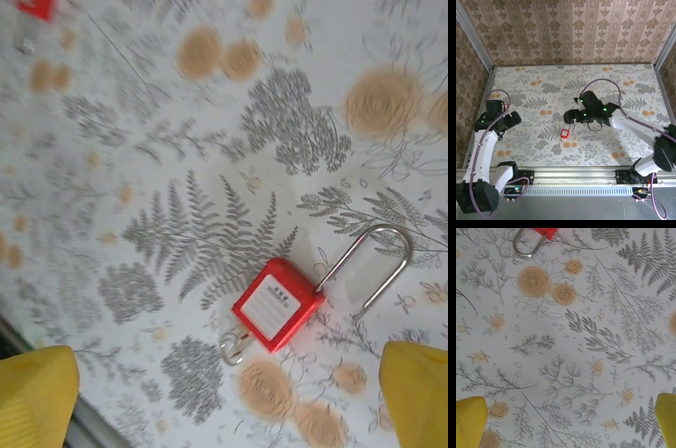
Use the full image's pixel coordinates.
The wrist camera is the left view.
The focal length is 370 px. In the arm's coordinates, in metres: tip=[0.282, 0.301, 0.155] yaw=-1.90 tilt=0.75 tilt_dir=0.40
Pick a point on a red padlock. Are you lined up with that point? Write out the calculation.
Red padlock: at (278, 303)
Going straight down, the gripper lands at: (356, 301)
Offset right in the image: about -0.041 m
Offset up in the image: about -0.001 m
Image right, in the arm's axes = (cos(yaw), sin(yaw)) = (cos(-1.90), sin(-1.90)) = (-0.323, -0.946)
Image up, in the arm's axes = (-sin(yaw), cos(yaw)) = (0.946, -0.323)
Move = offset right * image right + offset up * image up = -0.041 * (-0.323, -0.946) + (-0.001) * (0.946, -0.323) = (0.012, 0.039) m
New position = tip + move = (0.282, 0.301) + (0.012, 0.039) = (0.294, 0.340) m
Distance to move = sqrt(0.012^2 + 0.039^2) = 0.041 m
Lined up (within 0.02 m)? 0.041 >= 0.02, so no
